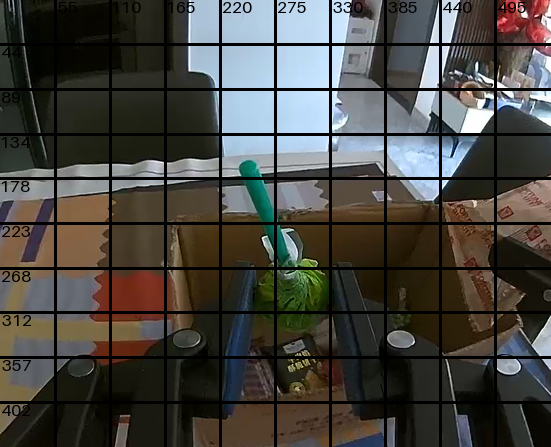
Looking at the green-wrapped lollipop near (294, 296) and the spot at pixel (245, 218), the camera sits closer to the green-wrapped lollipop near (294, 296).
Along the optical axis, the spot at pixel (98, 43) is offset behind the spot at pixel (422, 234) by 225.8 cm.
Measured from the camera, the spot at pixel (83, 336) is 33.3 cm away.
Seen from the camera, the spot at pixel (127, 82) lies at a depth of 62.4 cm.
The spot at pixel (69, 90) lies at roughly 59.7 cm from the camera.
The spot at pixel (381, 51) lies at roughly 315.2 cm from the camera.
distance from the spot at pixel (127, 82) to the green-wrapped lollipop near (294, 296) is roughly 66.7 cm
